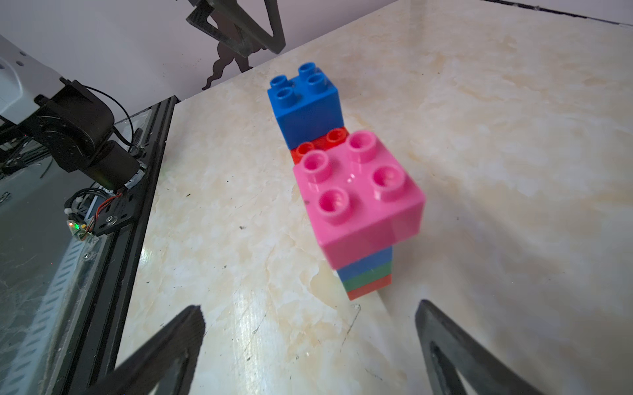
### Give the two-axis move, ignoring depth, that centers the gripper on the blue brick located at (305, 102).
left 0.3 centimetres, up 7.6 centimetres

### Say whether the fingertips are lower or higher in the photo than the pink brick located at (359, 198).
lower

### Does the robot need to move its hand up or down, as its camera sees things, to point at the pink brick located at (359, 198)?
up

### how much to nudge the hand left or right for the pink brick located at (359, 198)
right 1.4 centimetres

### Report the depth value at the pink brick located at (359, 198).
around 6.3 centimetres

